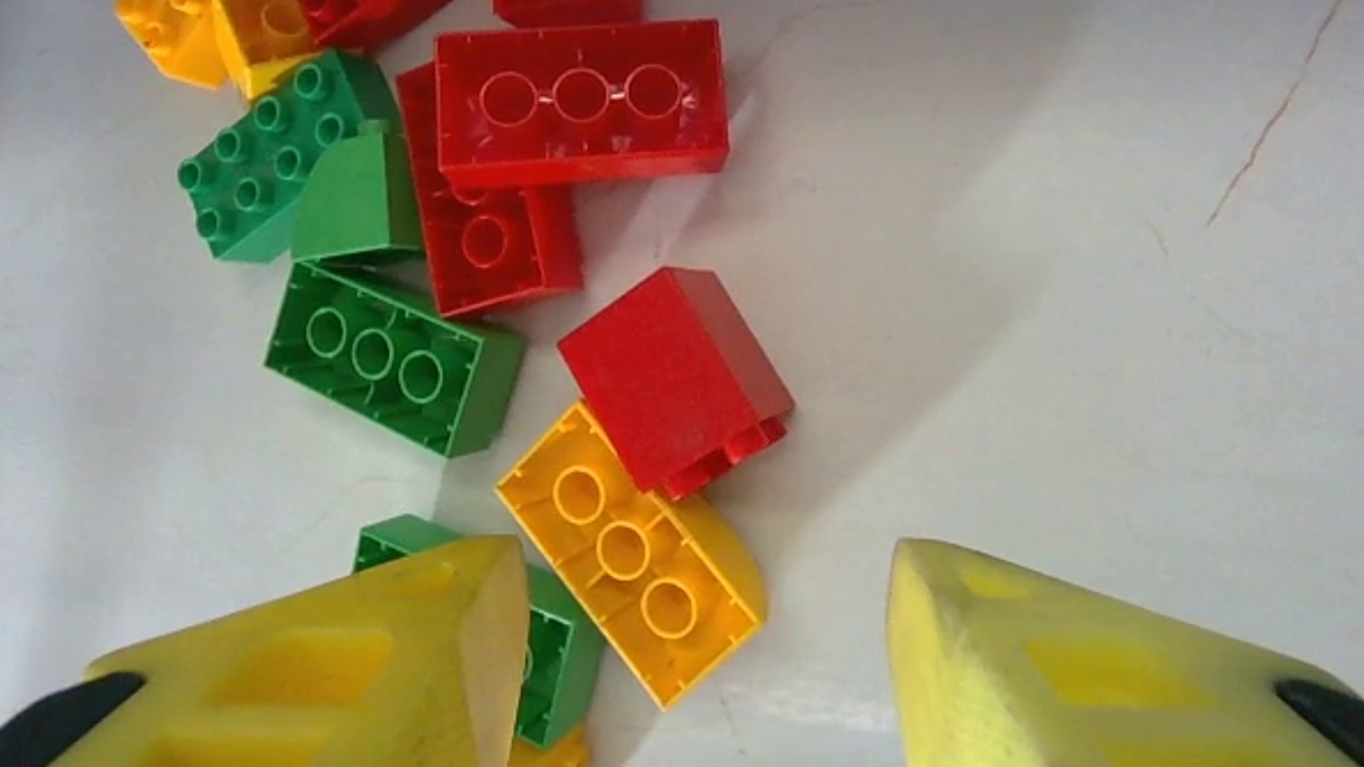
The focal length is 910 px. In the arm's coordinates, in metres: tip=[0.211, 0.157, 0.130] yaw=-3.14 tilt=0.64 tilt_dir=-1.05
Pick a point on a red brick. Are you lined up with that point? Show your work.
Red brick: pixel (673, 378)
Where the gripper would land if lowered vertically: (886, 445)
Offset right in the image: about -0.039 m
Offset up in the image: about 0.015 m
Image right, in the arm's axes = (cos(yaw), sin(yaw)) = (cos(-3.14), sin(-3.14)) = (-1.000, -0.002)
Image up, in the arm's axes = (-sin(yaw), cos(yaw)) = (0.002, -1.000)
Move = offset right * image right + offset up * image up = -0.039 * (-1.000, -0.002) + 0.015 * (0.002, -1.000) = (0.039, -0.015) m
New position = tip + move = (0.211, 0.157) + (0.039, -0.015) = (0.250, 0.142) m
Distance to move = sqrt(0.039^2 + (-0.015)^2) = 0.042 m
Lined up (within 0.02 m)? 0.042 >= 0.02, so no
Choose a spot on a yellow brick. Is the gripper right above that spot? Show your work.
Yellow brick: pixel (632, 553)
Where the gripper would land if lowered vertically: (886, 445)
Offset right in the image: about -0.054 m
Offset up in the image: about -0.025 m
Image right, in the arm's axes = (cos(yaw), sin(yaw)) = (cos(-3.14), sin(-3.14)) = (-1.000, -0.002)
Image up, in the arm's axes = (-sin(yaw), cos(yaw)) = (0.002, -1.000)
Move = offset right * image right + offset up * image up = -0.054 * (-1.000, -0.002) + (-0.025) * (0.002, -1.000) = (0.054, 0.025) m
New position = tip + move = (0.211, 0.157) + (0.054, 0.025) = (0.265, 0.182) m
Distance to move = sqrt(0.054^2 + 0.025^2) = 0.060 m
Lined up (within 0.02 m)? 0.060 >= 0.02, so no
